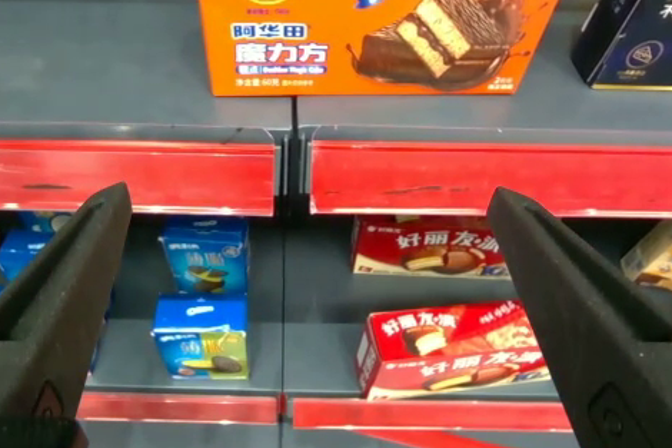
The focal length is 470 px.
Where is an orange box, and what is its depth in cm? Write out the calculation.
Position in the image: (388, 22)
Edge pixels: (202, 27), (545, 27)
Span in the image = 545 − 202 = 343 px
Actual span ≈ 17.1 cm
Depth = focal length × actual span ÷ span in the image = 470 × 17.1 ÷ 343 = 23.4 cm
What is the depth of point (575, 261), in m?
0.095
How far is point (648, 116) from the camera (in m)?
0.250
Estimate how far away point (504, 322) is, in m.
0.476
